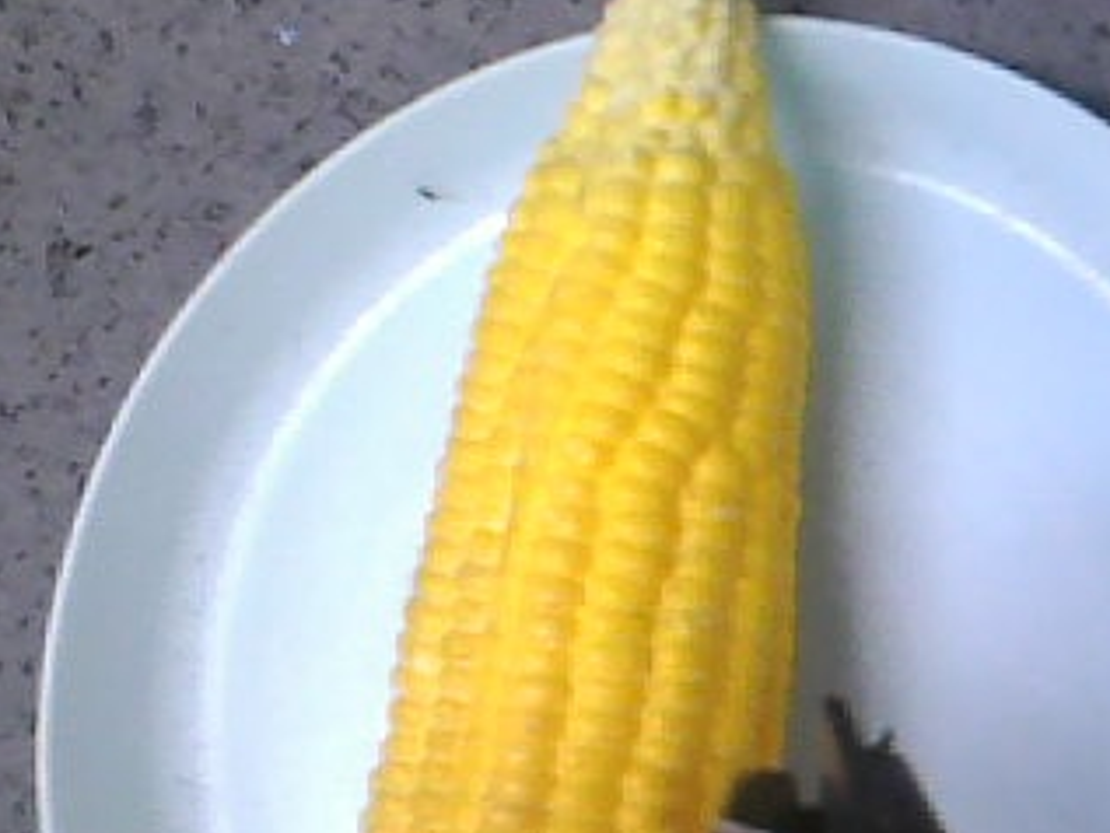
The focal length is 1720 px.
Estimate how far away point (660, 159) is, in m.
0.207
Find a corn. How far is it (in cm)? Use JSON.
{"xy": [590, 684], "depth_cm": 19.7}
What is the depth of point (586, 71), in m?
0.219
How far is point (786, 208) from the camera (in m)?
0.214
